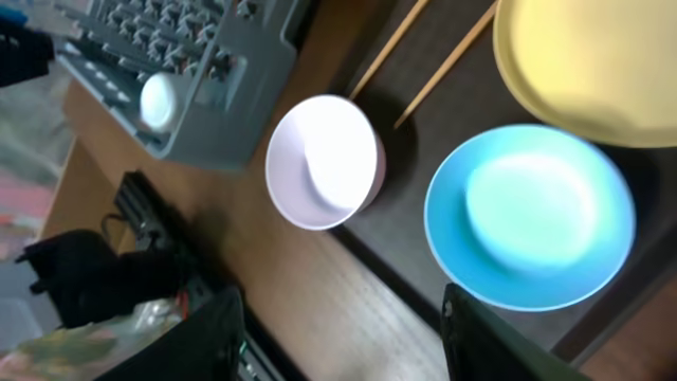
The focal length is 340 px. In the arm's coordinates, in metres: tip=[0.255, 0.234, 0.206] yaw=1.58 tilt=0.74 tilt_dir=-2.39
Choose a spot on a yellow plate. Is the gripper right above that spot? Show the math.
Yellow plate: pixel (586, 51)
Going straight down, the gripper lands at: (470, 256)
Error right in the picture ≈ 0.080 m
Error up in the picture ≈ 0.148 m
Picture right, in the arm's axes = (cos(yaw), sin(yaw)) = (cos(1.58), sin(1.58)) = (-0.009, 1.000)
Picture up, in the arm's axes = (-sin(yaw), cos(yaw)) = (-1.000, -0.009)
Move = error right × picture right + error up × picture up = 0.080 × (-0.009, 1.000) + 0.148 × (-1.000, -0.009) = (-0.149, 0.079) m
New position = tip + move = (0.255, 0.234) + (-0.149, 0.079) = (0.106, 0.313) m
Length of the move = √((-0.149)² + 0.079²) = 0.169 m
Lined up (within 0.02 m)? 0.169 ≥ 0.02, so no
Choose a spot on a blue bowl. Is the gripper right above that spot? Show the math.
Blue bowl: pixel (530, 212)
Going straight down, the gripper lands at: (470, 256)
Error right in the picture ≈ 0.040 m
Error up in the picture ≈ 0.034 m
Picture right, in the arm's axes = (cos(yaw), sin(yaw)) = (cos(1.58), sin(1.58)) = (-0.009, 1.000)
Picture up, in the arm's axes = (-sin(yaw), cos(yaw)) = (-1.000, -0.009)
Move = error right × picture right + error up × picture up = 0.040 × (-0.009, 1.000) + 0.034 × (-1.000, -0.009) = (-0.034, 0.040) m
New position = tip + move = (0.255, 0.234) + (-0.034, 0.040) = (0.221, 0.274) m
Length of the move = √((-0.034)² + 0.040²) = 0.052 m
Lined up (within 0.02 m)? 0.052 ≥ 0.02, so no
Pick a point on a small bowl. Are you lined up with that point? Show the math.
Small bowl: pixel (325, 158)
Going straight down, the gripper lands at: (470, 256)
Error right in the picture ≈ -0.142 m
Error up in the picture ≈ 0.090 m
Picture right, in the arm's axes = (cos(yaw), sin(yaw)) = (cos(1.58), sin(1.58)) = (-0.009, 1.000)
Picture up, in the arm's axes = (-sin(yaw), cos(yaw)) = (-1.000, -0.009)
Move = error right × picture right + error up × picture up = -0.142 × (-0.009, 1.000) + 0.090 × (-1.000, -0.009) = (-0.089, -0.143) m
New position = tip + move = (0.255, 0.234) + (-0.089, -0.143) = (0.166, 0.091) m
Length of the move = √((-0.089)² + (-0.143)²) = 0.168 m
Lined up (within 0.02 m)? 0.168 ≥ 0.02, so no
